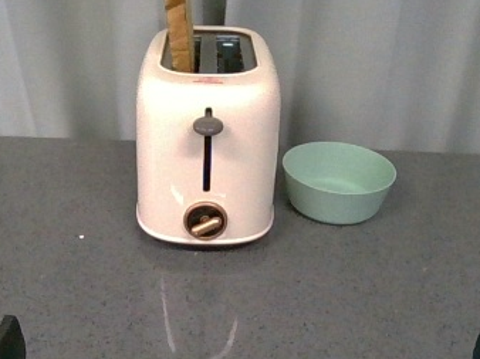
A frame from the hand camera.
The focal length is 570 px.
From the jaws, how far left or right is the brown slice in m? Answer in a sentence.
It comes to 0.023 metres left.

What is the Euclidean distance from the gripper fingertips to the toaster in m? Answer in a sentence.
That's about 0.367 metres.

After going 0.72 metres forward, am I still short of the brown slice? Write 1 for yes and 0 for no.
0

